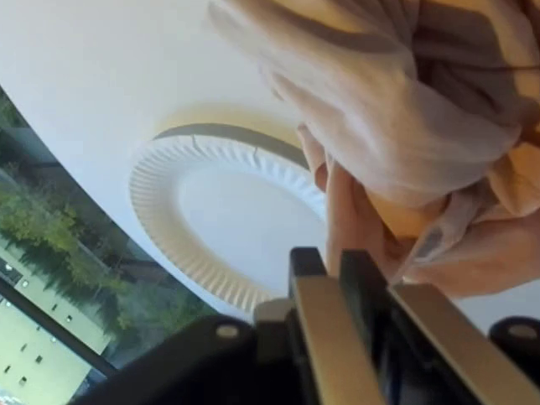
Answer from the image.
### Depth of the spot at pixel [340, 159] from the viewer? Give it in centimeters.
26.6 cm

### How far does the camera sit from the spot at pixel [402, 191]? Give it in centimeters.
25.3 cm

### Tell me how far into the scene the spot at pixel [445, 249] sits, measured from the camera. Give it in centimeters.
26.2 cm

